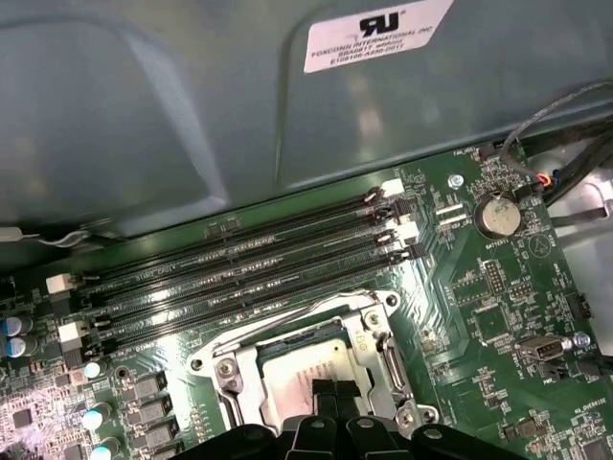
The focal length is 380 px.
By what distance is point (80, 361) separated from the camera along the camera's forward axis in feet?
0.48

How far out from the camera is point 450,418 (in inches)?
6.95

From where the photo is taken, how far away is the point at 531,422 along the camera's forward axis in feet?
0.59

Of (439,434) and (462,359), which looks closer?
(439,434)

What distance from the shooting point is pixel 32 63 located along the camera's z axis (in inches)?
2.45

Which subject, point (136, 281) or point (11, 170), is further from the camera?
point (136, 281)

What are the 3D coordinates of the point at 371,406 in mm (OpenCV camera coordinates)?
(28, 76, 166)

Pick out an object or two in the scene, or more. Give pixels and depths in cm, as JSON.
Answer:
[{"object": "silvery cpu cover", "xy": [379, 331], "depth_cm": 17.3}, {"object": "round coin battery", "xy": [497, 217], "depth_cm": 18.7}]

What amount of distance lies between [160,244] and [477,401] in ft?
0.55

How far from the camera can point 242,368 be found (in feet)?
0.54

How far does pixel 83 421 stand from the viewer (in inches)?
6.08

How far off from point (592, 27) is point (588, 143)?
13.8 centimetres

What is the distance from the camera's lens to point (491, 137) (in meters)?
0.20

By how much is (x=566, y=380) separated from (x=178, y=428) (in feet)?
0.61

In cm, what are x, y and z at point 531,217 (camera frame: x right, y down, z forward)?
(11.7, -0.9, 19.6)

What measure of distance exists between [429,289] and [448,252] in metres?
0.02

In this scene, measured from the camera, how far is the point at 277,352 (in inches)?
6.60

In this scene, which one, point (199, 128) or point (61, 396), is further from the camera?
point (61, 396)
